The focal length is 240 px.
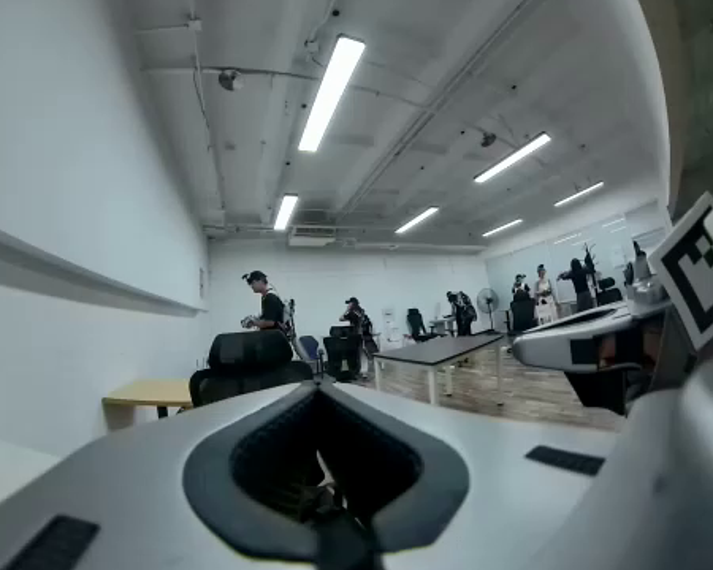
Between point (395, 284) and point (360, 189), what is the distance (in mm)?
2624

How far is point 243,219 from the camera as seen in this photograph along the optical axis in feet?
13.067

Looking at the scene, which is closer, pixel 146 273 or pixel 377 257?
pixel 146 273

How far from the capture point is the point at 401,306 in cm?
578.4

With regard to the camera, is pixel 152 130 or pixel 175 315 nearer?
pixel 152 130

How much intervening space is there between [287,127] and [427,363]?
276.4cm

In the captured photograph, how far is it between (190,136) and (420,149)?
3.178 m

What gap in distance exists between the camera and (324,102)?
5.222 ft

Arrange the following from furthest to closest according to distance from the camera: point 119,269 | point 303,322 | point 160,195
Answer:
point 303,322 > point 160,195 > point 119,269

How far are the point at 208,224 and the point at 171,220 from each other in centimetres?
175.0

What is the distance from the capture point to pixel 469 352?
198.4 cm

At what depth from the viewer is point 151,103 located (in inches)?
48.29

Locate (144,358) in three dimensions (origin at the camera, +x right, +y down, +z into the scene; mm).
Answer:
(-1763, 681, 1525)

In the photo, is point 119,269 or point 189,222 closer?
point 119,269

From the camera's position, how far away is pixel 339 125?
254.9 cm

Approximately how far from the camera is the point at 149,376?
1573mm

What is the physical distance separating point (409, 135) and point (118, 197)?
3247 millimetres

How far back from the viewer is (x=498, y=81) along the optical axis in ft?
7.121

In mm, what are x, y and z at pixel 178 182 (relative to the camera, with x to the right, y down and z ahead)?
(-2125, -1236, 2230)

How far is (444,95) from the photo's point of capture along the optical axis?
90.20 inches

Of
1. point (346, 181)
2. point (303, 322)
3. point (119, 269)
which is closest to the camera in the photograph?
point (119, 269)

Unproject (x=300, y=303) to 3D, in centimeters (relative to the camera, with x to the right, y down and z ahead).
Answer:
(-116.2, 39.1, 488.5)

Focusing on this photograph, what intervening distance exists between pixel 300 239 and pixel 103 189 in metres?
3.915
